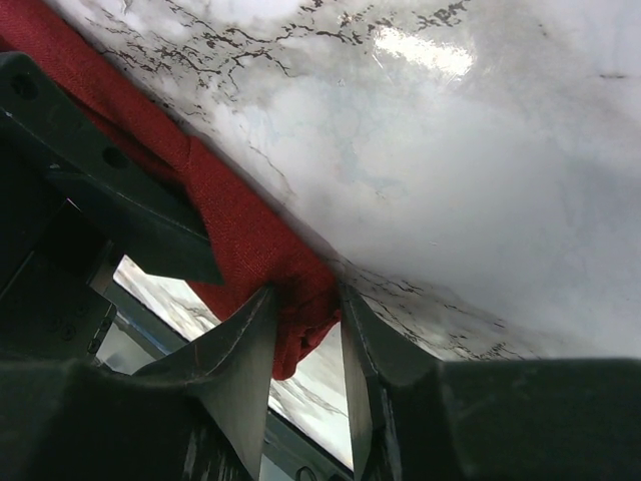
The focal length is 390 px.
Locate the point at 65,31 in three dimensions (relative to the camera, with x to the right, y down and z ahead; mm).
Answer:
(-106, -86, 159)

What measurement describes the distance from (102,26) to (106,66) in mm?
15

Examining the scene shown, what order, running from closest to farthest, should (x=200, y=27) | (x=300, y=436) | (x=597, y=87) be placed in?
(x=597, y=87), (x=200, y=27), (x=300, y=436)

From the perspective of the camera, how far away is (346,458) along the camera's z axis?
0.278 meters

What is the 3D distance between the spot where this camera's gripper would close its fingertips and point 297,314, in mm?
13

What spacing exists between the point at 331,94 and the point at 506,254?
63mm

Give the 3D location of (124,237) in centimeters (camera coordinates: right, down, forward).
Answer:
(-8.3, -0.2, 16.3)

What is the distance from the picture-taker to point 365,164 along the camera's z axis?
4.50 inches

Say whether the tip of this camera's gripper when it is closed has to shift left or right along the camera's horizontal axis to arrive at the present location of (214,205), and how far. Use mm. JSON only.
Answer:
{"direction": "left", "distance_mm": 34}

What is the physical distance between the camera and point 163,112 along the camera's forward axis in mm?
158

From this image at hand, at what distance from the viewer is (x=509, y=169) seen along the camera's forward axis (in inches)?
3.54

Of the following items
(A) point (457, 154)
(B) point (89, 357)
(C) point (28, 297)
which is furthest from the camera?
(B) point (89, 357)

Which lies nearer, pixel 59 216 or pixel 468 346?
pixel 468 346

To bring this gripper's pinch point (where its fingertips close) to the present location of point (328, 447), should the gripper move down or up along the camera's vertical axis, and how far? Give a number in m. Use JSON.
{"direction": "down", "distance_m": 0.130}

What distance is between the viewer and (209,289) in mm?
184

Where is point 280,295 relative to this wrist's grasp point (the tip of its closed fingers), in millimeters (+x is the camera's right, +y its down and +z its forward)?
(-10, 1, 3)

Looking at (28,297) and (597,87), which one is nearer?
(597,87)

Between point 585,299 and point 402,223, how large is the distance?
5.1 cm

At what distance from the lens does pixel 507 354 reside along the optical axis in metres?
0.124

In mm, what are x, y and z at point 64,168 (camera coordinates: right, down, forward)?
(-90, -26, 135)

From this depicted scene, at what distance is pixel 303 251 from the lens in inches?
5.83

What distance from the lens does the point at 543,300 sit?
4.11 inches

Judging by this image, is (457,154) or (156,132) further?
(156,132)

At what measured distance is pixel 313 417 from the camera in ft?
0.879

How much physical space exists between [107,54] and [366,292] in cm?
14.4

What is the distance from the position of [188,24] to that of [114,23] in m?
0.044
